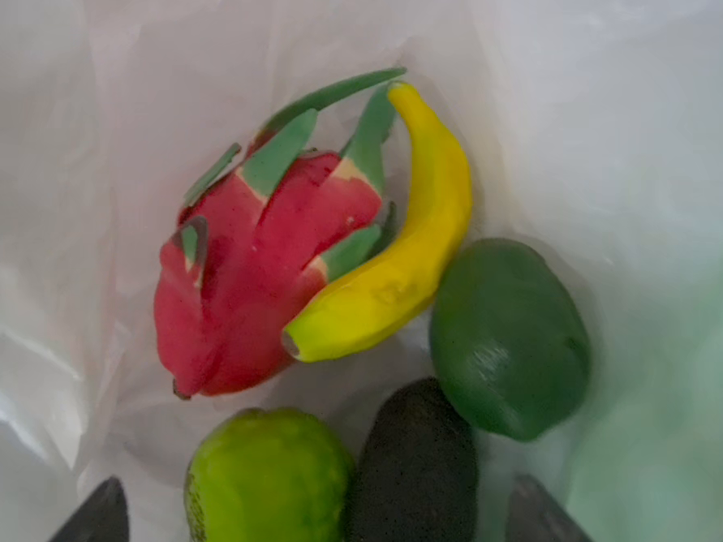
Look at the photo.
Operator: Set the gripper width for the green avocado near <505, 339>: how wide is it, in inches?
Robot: 2.4 in
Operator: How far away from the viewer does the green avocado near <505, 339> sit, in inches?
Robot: 8.3 in
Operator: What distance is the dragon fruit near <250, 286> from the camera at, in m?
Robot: 0.238 m
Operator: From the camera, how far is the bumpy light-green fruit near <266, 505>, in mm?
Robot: 215 mm
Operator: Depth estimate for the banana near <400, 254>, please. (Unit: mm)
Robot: 251 mm
